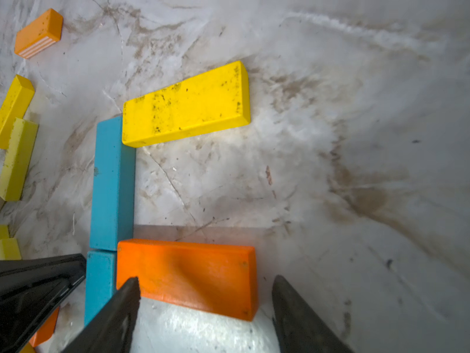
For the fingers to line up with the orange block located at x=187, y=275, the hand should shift 1.1 cm left.
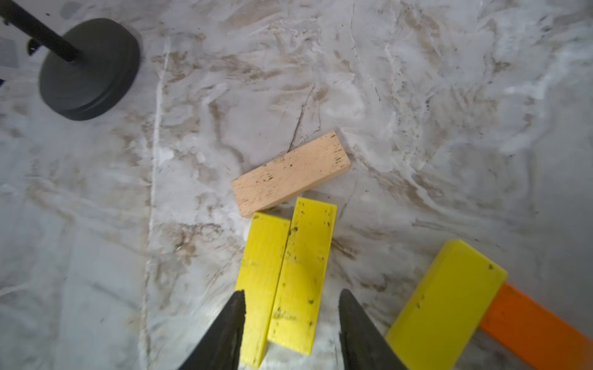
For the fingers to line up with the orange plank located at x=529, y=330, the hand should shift 13.0 cm right.
